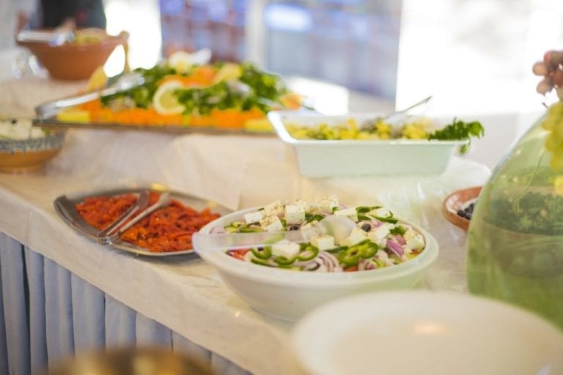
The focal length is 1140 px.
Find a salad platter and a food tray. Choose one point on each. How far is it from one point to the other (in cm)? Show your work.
Salad platter: pixel (174, 99), depth ≈ 227.0 cm
Food tray: pixel (149, 128), depth ≈ 220.4 cm
Gap in the image plane ≈ 7.6 cm
Depth gap = 227.0 - 220.4 = 6.6 cm
Straight-line distance = √(gap in the image plane² + depth gap²) = √(7.6² + 6.6²) = 10.1 cm
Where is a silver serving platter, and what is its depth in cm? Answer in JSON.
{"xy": [92, 232], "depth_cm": 186.9}
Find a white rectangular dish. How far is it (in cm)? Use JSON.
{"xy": [360, 150], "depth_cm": 184.0}
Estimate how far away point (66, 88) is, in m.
2.654
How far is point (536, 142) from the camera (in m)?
1.498
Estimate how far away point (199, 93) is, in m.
2.272
